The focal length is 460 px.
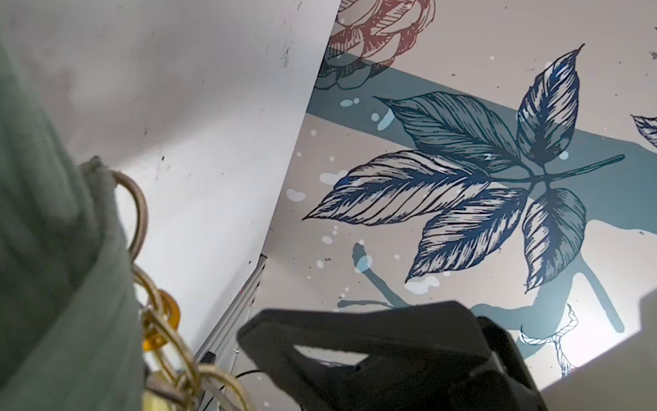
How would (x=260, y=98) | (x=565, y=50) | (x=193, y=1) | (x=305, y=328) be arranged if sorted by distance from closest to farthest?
(x=305, y=328), (x=193, y=1), (x=260, y=98), (x=565, y=50)

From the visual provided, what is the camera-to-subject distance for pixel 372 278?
0.686 meters

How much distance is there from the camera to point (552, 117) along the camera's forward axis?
59.7 centimetres

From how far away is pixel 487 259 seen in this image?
0.655 metres

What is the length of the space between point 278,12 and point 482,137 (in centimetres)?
38.6

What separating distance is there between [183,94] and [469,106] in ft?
1.565

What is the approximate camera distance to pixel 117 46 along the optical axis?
133mm

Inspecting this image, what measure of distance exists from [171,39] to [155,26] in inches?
0.57

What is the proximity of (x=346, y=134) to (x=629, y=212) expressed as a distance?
337 mm

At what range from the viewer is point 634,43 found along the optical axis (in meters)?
0.567

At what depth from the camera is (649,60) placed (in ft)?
1.867

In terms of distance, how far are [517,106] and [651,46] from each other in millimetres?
135

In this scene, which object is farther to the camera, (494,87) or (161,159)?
(494,87)

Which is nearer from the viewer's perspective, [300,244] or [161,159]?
[161,159]

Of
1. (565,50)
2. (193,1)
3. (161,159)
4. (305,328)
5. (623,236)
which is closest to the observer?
(305,328)

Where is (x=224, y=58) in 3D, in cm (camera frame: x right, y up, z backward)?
(-5.5, 7.2, -22.9)

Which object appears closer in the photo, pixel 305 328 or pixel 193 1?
pixel 305 328

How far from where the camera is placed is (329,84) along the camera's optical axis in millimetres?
621

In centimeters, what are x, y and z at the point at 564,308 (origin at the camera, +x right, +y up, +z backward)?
(28.8, -12.0, -65.6)

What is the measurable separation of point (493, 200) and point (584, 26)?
208mm

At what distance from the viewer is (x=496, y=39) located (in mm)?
582

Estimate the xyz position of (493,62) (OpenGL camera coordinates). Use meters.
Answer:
(0.189, 0.162, -0.589)

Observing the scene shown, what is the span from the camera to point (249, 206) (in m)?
0.431
